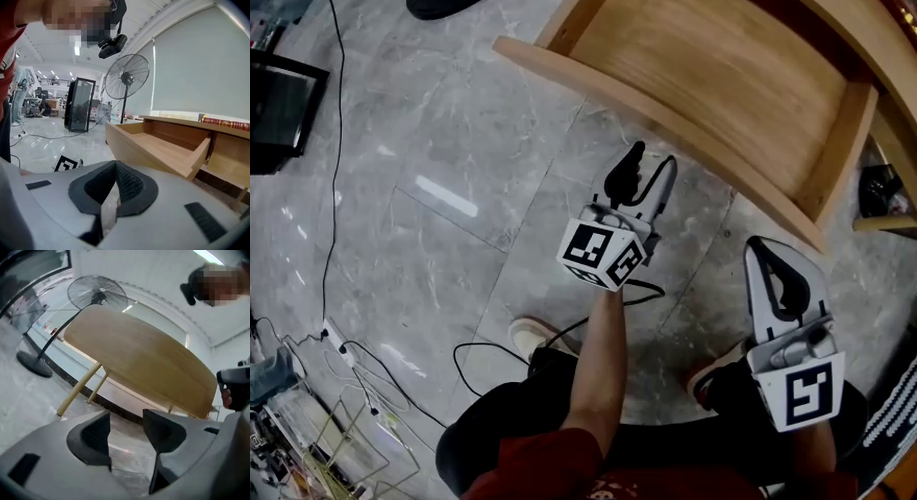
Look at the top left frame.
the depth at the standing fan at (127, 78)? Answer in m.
About 0.98 m.
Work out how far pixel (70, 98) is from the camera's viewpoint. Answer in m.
About 1.28 m from the camera.
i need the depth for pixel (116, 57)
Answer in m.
Approximately 2.43 m.
